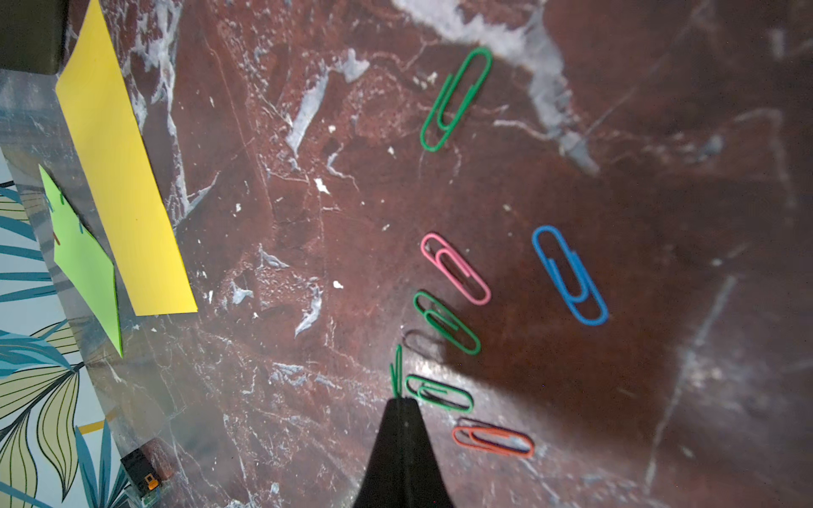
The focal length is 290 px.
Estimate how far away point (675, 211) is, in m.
0.064
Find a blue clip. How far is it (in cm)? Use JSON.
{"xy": [588, 290], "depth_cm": 7.6}
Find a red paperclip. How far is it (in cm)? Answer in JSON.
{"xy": [444, 249], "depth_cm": 9.5}
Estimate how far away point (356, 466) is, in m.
0.150
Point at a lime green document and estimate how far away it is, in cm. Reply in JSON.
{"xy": [80, 256], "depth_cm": 36.6}
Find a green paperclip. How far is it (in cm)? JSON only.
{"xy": [450, 85], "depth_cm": 8.4}
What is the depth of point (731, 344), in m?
0.064
